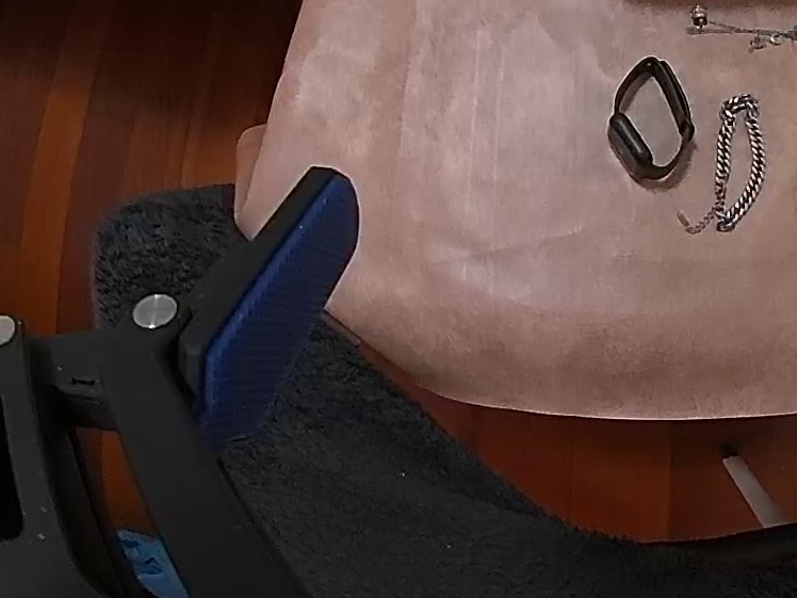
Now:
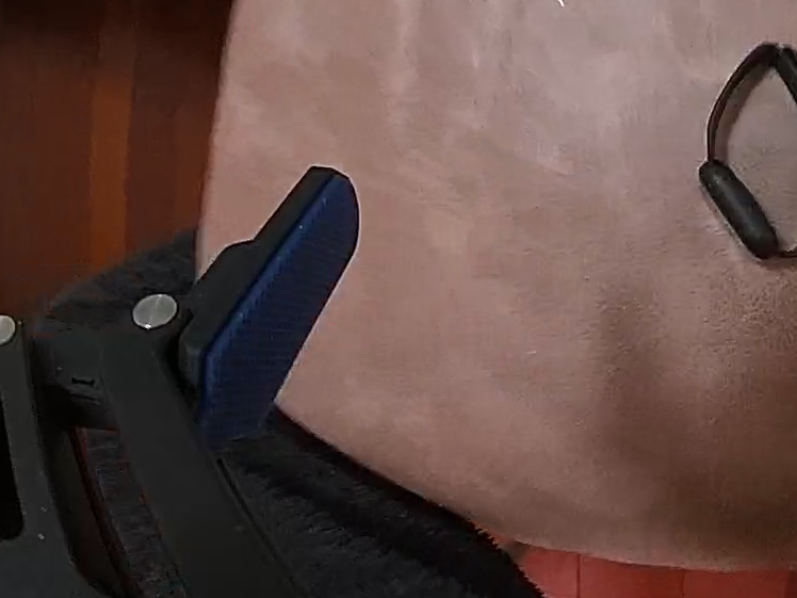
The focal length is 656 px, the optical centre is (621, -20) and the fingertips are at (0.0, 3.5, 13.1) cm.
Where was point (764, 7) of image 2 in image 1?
[651, 44]
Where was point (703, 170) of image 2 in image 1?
[613, 122]
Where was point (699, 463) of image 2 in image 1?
[602, 321]
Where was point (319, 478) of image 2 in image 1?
[320, 374]
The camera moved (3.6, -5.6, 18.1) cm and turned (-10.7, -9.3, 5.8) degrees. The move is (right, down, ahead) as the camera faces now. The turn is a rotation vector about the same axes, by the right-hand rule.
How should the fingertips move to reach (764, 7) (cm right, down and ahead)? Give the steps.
In image 1: (651, 44)
Lens distortion: small
Without the rotation = (651, 44) rotated by (10.7, 9.3, -5.8) degrees = (760, -88)
Disparity in y = -88 − 7 = -95 px
Pixels from centre = -88 − (-20) = -68 px
Depth = (focal length × move down − pixels from centre × move ahead) ÷ disparity = (656 × (-5.6) − (-68) × 18.1) ÷ (-95) = (-3673.6 − (-1230.8)) ÷ (-95) = -2442.8 ÷ (-95) = 25.7 cm
Right of the camera = (x − centre x) × depth ÷ focal length = (764 − 621) × 25.7 ÷ 656 = 5.6 cm
Down from the camera = (y − centre y) × depth ÷ focal length = (7 − (-20)) × 25.7 ÷ 656 = 1.1 cm
Offset = (right, down, depth) − fingertips = (5.6, 1.1, 25.7) − (0.0, 3.5, 13.1) = (5.6, -2.4, 12.6) cm
If I closed now, would that point be between the fingertips? no
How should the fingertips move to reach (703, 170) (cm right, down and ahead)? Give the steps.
In image 1: (613, 122)
Lens distortion: small
Without the rotation = (613, 122) rotated by (10.7, 9.3, -5.8) degrees = (727, -7)
Disparity in y = -7 − 170 = -177 px
Pixels from centre = -7 − (-20) = 13 px
Depth = (focal length × move down − pixels from centre × move ahead) ÷ disparity = (656 × (-5.6) − 13 × 18.1) ÷ (-177) = (-3673.6 − 235.3) ÷ (-177) = -3908.9 ÷ (-177) = 22.1 cm
Right of the camera ≈ 2.8 cm
Down from the camera ≈ 6.6 cm
Offset = (right, down, depth) − fingertips = (2.8, 6.6, 22.1) − (0.0, 3.5, 13.1) = (2.8, 3.1, 9.0) cm
If I closed now, would that point be between the fingertips? no
